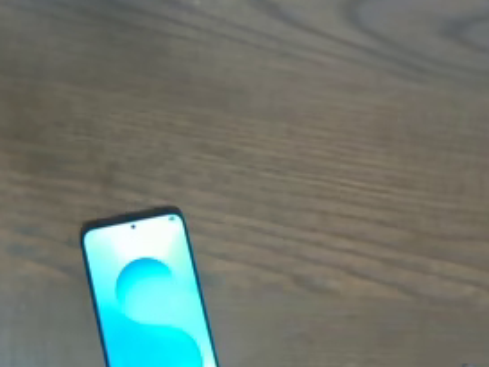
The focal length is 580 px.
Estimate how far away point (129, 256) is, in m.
0.402
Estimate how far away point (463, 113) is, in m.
0.513
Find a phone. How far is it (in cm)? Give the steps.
Pixel: (162, 366)
Edge pixels: (103, 343), (206, 320)
Size in the image = √((206 - 103)² + (343 - 320)²) = 106 px
Actual size ≈ 7.3 cm
Depth = focal length × actual size / size in the image = 580 × 7.3 / 106 = 39.9 cm
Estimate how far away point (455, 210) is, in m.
0.490
